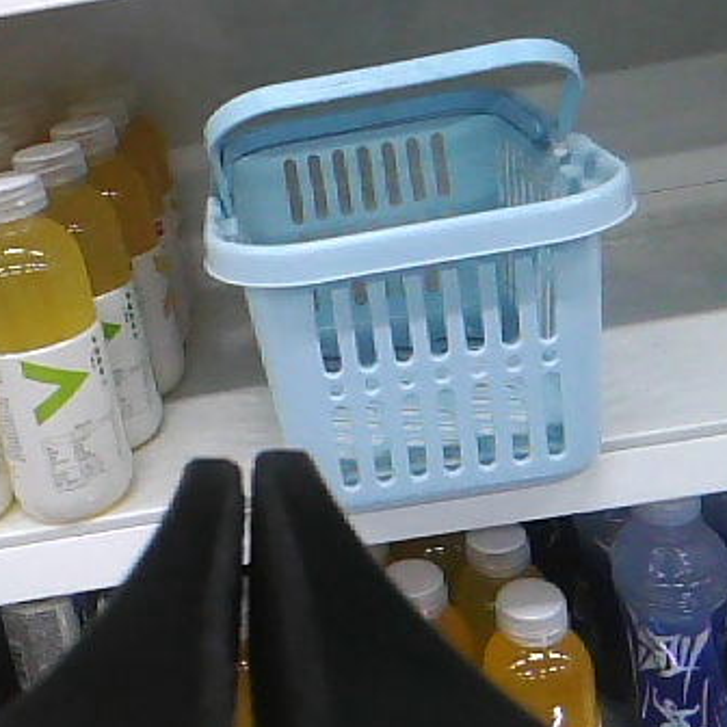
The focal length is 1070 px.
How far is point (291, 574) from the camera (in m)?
0.089
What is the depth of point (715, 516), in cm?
70.5
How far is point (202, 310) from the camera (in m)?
0.821
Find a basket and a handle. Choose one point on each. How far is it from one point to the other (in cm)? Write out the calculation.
Basket: pixel (429, 310), depth ≈ 48.6 cm
Handle: pixel (453, 65), depth ≈ 46.5 cm
Offset across the image ≈ 10.8 cm
Depth offset = 48.6 − 46.5 = 2.1 cm
Distance = √(offset across the image² + depth offset²) = √(10.8² + 2.1²) = 11.0 cm
